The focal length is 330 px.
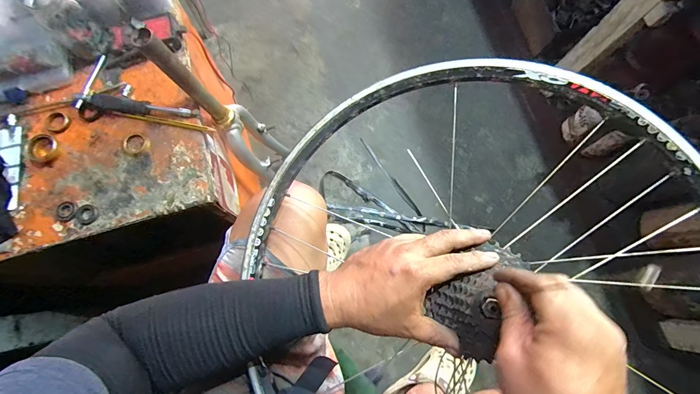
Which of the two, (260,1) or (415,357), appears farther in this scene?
(260,1)

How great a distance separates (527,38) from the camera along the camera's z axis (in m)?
1.069

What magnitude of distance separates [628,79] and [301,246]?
3.494 feet

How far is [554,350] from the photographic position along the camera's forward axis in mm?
225

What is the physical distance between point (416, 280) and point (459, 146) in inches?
35.27

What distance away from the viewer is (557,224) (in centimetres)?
102.6

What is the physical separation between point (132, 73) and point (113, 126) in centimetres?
10.0

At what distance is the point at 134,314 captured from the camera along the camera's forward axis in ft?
1.107

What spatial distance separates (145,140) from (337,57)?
795 millimetres

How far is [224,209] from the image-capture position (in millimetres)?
569

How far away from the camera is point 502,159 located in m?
1.072

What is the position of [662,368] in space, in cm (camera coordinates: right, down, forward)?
(79.3, 43.4, 84.3)

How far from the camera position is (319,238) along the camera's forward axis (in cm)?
47.8

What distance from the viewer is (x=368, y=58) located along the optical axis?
3.634ft

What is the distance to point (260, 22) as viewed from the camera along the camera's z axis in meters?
1.170

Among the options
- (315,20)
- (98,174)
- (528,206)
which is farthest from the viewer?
(315,20)

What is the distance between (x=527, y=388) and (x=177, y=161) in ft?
1.727

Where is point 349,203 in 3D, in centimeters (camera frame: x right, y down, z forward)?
(-0.2, 2.0, 100.0)

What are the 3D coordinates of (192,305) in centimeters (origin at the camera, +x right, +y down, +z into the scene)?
(-16.5, 11.3, 34.7)

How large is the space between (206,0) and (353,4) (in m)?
0.524

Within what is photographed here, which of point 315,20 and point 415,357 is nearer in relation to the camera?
point 415,357

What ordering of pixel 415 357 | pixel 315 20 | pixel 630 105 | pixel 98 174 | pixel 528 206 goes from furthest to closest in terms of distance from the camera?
1. pixel 315 20
2. pixel 528 206
3. pixel 415 357
4. pixel 98 174
5. pixel 630 105

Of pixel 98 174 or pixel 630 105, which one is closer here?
pixel 630 105
